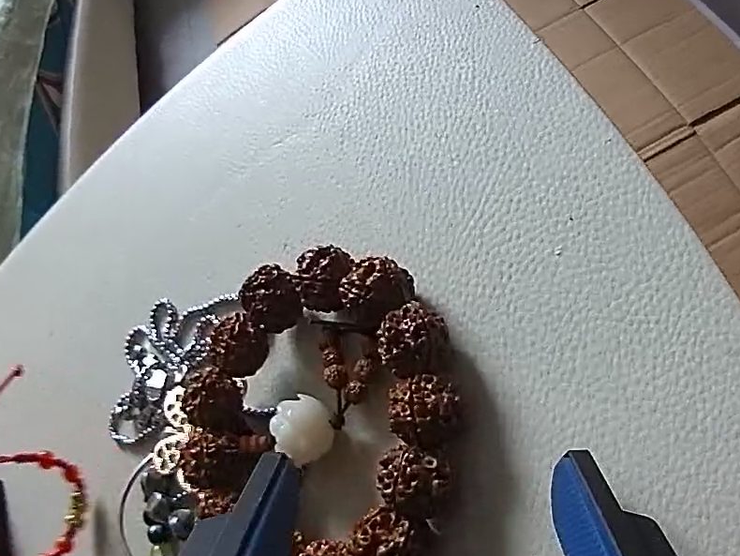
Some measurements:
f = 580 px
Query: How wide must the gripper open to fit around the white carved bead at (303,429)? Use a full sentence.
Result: To fit around the white carved bead at (303,429), the fingers should spread 0.7in.
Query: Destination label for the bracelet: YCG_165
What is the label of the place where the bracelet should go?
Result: The bracelet should go to the place labelled YCG_165.
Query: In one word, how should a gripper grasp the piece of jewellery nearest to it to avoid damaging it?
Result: Gently
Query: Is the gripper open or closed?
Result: It is open.
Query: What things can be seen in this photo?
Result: A brown beaded bracelet with a white carved bead, a silver knotted cord ornament, a red cord with beads, a pale textured surface, cardboard and two blue-and-black gripper jaws are in view.
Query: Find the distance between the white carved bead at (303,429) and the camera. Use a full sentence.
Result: The white carved bead at (303,429) appears at a camera distance of 5.9in.
